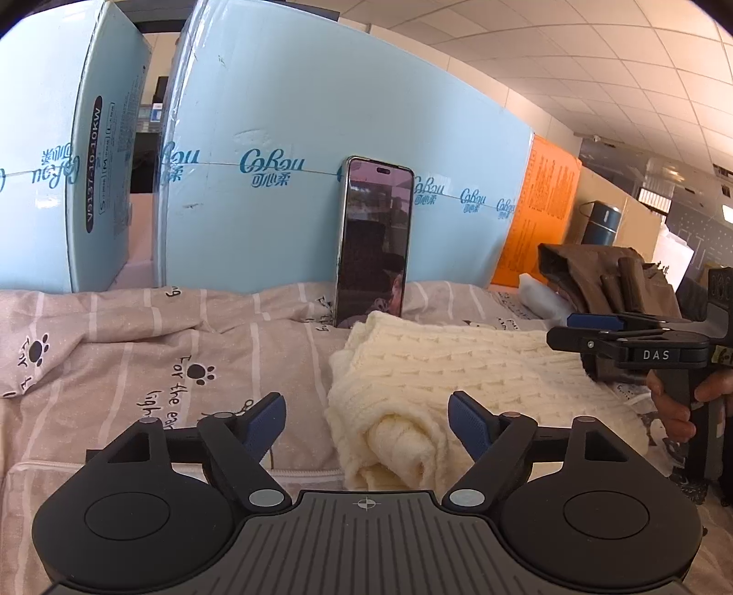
The distance from the camera to the bed sheet at pixel (114, 366) is 17.1 centimetres.
In the depth comparison of pixel (464, 240) and pixel (381, 169), the closer one is pixel (381, 169).
The distance from the camera to the phone at pixel (374, 242) is 30.3 centimetres.
Between pixel (447, 44) and pixel (483, 176), the nearer to the camera turns out to be pixel (483, 176).
Pixel (183, 233) is farther from the camera than pixel (341, 509) by 17.1 centimetres.
From the lens, pixel (317, 486) is about 15.6 centimetres away.
